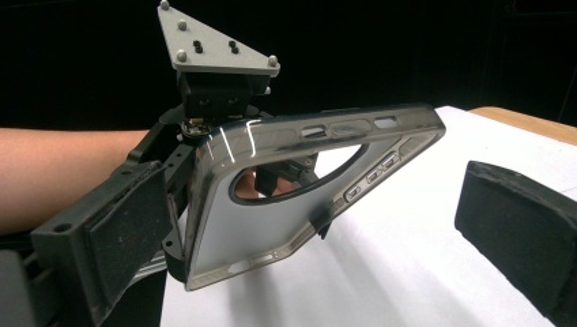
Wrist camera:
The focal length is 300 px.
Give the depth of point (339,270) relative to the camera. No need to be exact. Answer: 25 cm
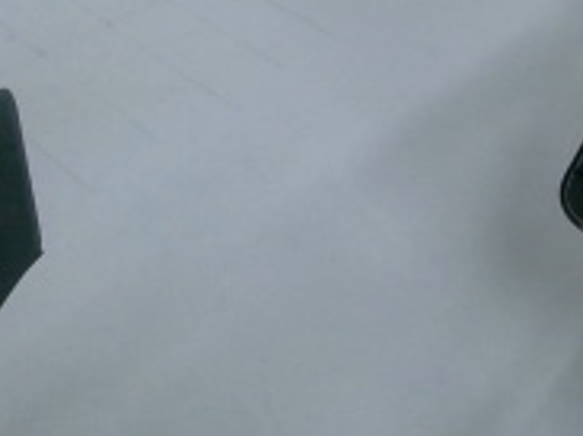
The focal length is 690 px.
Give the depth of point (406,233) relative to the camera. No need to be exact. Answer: 21 cm
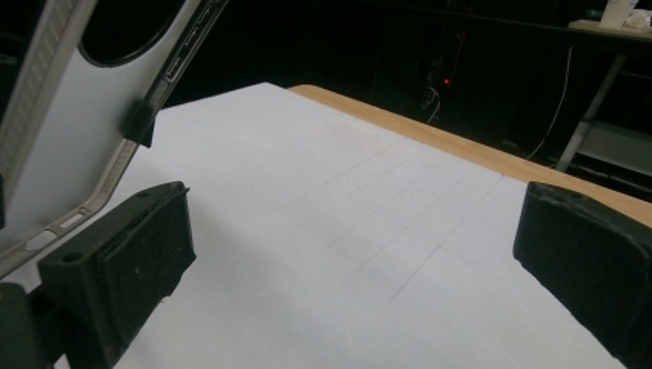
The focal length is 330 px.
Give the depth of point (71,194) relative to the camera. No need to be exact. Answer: 18 cm
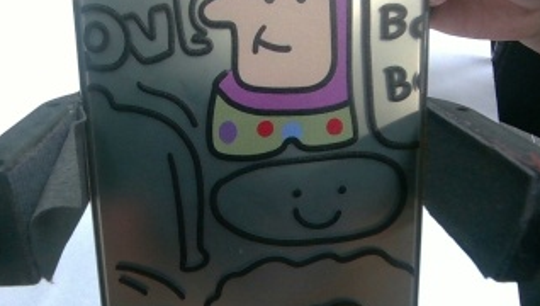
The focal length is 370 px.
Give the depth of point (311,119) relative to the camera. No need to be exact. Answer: 8 cm
